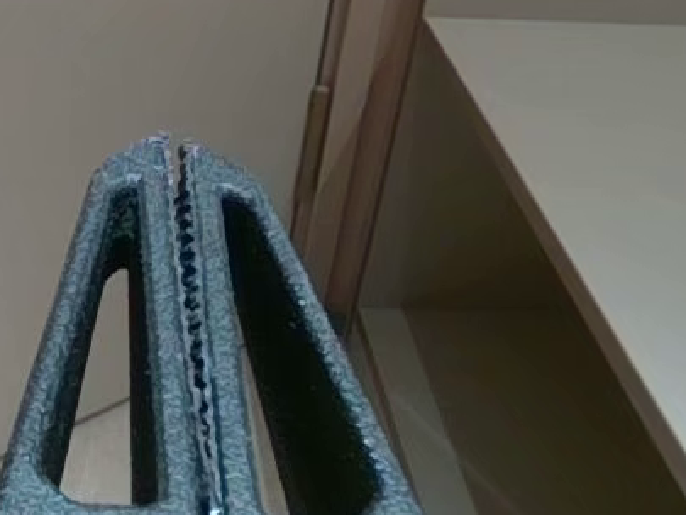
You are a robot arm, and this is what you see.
The distance from the camera to pixel [154, 107] is 93.5 cm.
The distance from the camera to pixel [473, 331] is 117.9 cm.
The distance from the camera to pixel [339, 75] is 103.6 cm.
